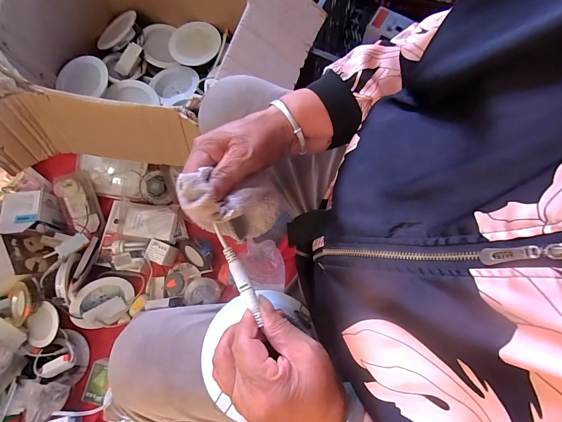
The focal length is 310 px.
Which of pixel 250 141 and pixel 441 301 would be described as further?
pixel 250 141

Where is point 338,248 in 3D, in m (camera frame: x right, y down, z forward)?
(0.044, 0.029, 0.242)

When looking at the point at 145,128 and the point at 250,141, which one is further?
the point at 145,128

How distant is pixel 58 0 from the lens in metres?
0.748

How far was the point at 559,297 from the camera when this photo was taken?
0.439 feet

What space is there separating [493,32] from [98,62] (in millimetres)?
862

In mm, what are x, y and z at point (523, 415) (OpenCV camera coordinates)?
(119, 100, 153)

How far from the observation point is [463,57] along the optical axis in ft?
0.619

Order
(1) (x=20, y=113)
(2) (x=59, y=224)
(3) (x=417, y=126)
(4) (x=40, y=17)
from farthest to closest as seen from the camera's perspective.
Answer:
(2) (x=59, y=224) → (4) (x=40, y=17) → (1) (x=20, y=113) → (3) (x=417, y=126)

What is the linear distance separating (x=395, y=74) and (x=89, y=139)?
23.97 inches

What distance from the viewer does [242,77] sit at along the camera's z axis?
0.426 metres

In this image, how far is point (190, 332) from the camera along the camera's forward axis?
13.77 inches

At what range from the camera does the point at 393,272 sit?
0.206m

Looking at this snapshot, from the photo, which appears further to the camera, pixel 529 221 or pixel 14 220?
pixel 14 220

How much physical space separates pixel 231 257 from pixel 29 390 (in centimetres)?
71.1

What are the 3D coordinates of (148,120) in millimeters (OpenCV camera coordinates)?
(-248, -170, 587)

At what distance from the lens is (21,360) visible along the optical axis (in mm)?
704

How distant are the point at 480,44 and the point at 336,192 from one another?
0.438 ft

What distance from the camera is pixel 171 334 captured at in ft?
1.130

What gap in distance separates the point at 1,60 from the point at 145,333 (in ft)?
2.031

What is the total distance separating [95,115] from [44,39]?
1.091ft

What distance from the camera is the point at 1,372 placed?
649 mm

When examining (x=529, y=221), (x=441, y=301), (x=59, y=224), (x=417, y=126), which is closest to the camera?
(x=529, y=221)
